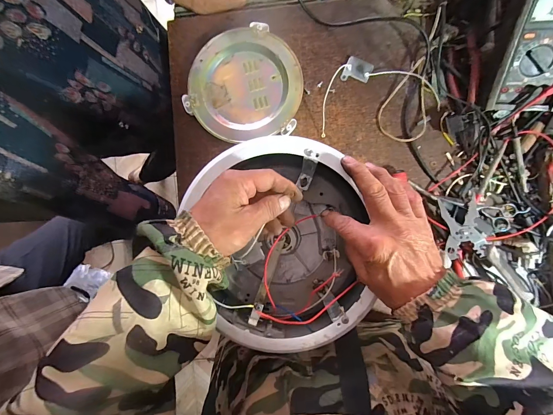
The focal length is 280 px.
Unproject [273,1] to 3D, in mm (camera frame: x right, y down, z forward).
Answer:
(-5, -394, 537)

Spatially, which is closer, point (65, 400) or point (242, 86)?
point (65, 400)

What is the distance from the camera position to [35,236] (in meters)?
0.737

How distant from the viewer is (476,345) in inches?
9.02

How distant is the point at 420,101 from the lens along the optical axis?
1.639 feet

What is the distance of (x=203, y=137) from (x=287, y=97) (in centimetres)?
17.0

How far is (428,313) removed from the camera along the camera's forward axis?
0.259 meters

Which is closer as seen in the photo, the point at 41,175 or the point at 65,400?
the point at 65,400

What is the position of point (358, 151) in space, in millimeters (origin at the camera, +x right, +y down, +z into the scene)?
(150, -101, 514)

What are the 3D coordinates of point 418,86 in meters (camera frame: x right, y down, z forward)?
(0.252, -0.214, 0.499)

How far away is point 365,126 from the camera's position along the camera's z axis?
0.515 m

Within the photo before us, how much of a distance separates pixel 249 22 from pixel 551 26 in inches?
17.99

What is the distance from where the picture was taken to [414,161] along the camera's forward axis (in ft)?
1.642

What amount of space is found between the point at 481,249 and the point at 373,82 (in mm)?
342

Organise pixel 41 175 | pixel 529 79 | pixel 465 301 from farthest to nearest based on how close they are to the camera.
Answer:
pixel 529 79 → pixel 41 175 → pixel 465 301

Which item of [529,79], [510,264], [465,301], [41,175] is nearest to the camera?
[465,301]

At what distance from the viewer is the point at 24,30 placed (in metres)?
0.304

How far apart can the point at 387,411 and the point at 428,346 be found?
0.352ft

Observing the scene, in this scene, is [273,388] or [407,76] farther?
[407,76]

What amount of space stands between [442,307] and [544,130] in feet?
1.418

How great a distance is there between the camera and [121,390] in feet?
0.760

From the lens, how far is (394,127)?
1.680 ft

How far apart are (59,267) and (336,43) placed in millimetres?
845
